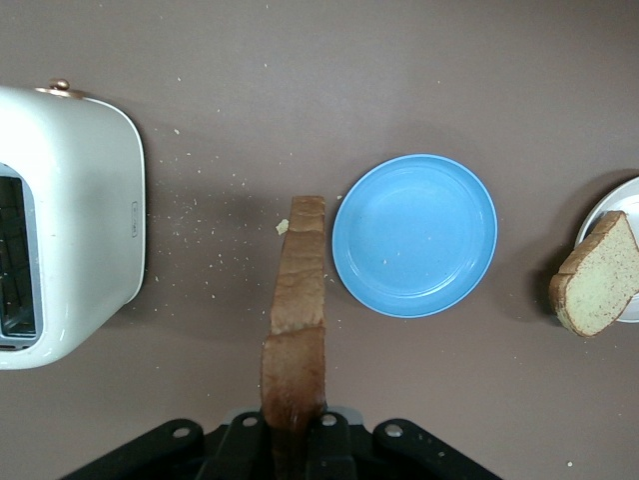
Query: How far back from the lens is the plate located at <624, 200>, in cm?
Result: around 47.4 centimetres
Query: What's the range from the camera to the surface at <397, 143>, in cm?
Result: around 44.7 centimetres
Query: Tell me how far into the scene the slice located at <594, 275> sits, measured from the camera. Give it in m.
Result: around 0.461 metres
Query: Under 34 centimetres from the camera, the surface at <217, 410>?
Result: no
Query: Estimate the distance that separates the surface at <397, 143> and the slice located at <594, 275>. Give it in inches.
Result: around 11.2 inches
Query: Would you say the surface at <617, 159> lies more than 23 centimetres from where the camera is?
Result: yes
